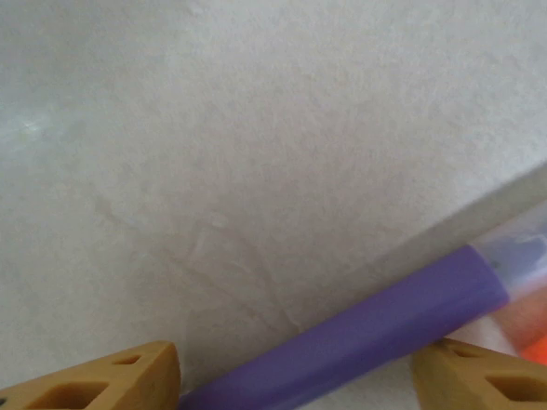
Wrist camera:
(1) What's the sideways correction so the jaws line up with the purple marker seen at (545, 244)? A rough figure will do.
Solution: Estimate: 2 inches right.
